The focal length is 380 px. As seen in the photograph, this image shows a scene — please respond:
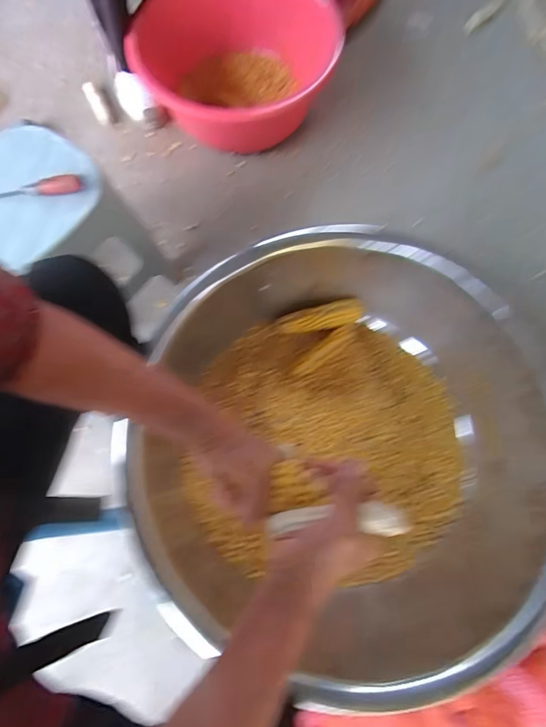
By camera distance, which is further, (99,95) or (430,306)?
(99,95)

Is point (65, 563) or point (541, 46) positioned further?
point (541, 46)

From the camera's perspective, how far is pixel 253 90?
3.412 ft

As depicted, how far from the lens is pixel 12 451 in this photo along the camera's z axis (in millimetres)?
401

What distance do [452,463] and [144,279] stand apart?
0.744 metres

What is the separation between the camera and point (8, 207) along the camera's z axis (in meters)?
0.611

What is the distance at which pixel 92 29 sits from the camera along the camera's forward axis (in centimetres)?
101.2

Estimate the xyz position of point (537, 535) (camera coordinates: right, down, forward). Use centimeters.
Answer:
(40.1, 26.1, 57.8)

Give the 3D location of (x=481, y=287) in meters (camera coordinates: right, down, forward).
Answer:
(0.384, -0.141, 0.702)

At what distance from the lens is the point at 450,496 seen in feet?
2.433

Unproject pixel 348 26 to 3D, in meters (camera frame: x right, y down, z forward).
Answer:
(0.213, -0.956, 1.079)

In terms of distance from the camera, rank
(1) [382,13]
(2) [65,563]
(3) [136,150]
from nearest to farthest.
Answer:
(2) [65,563] → (3) [136,150] → (1) [382,13]

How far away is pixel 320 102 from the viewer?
100.3 centimetres

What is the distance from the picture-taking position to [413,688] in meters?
0.507

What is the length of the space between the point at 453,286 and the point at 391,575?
0.546 metres

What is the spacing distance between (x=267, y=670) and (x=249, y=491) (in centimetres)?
12.9

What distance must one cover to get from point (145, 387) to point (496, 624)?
0.571m

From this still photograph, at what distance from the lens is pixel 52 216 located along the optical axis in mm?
629

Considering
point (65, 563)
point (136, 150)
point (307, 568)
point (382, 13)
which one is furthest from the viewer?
point (382, 13)

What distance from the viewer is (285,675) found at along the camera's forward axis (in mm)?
270

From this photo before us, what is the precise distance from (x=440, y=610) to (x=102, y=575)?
583mm

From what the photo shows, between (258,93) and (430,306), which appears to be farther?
(258,93)

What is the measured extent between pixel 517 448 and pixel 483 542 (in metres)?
0.173
